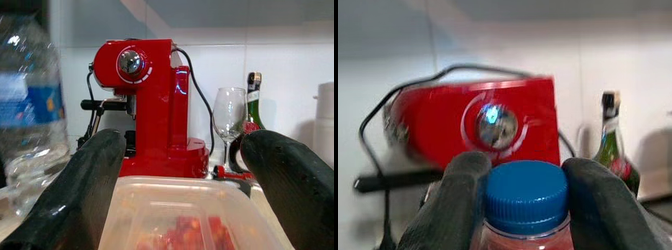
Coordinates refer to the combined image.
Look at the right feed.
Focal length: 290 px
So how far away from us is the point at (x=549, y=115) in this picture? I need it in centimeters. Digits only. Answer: 35.4
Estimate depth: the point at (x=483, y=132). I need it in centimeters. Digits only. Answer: 32.8
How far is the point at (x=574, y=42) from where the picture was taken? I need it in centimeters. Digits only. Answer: 57.5
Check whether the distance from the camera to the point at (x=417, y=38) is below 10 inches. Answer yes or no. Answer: No.
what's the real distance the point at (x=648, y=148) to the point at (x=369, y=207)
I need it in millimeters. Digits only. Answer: 578
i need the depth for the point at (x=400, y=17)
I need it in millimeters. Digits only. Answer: 487
